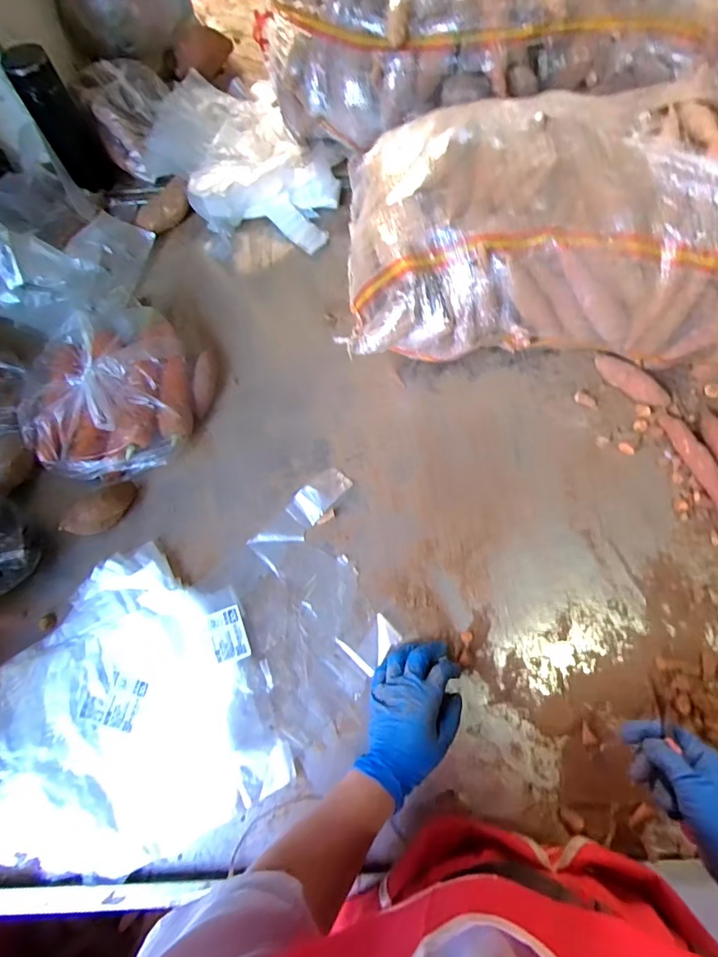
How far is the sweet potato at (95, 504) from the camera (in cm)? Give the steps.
Edges: (61, 531), (140, 487)
Physical span ≈ 11.1 cm
Span in pixels = √((140 − 61)² + (531 − 487)²) = 90 px
Focal length ≈ 470 px
Distance from the camera = focal length × physical span ÷ span in pixels = 470 × 11.1 ÷ 90 = 58.0 cm
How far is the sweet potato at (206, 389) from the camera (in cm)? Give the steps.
Edges: (209, 349), (201, 420)
Physical span ≈ 9.9 cm
Span in pixels = √((209 − 201)² + (420 − 349)²) = 71 px
Distance from the camera = focal length × physical span ÷ span in pixels = 470 × 9.9 ÷ 71 = 65.5 cm
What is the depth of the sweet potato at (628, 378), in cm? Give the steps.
Edges: (595, 355), (669, 405)
Physical span ≈ 11.9 cm
Span in pixels = √((669 − 595)² + (405 − 355)²) = 89 px
Distance from the camera = focal length × physical span ÷ span in pixels = 470 × 11.9 ÷ 89 = 62.8 cm
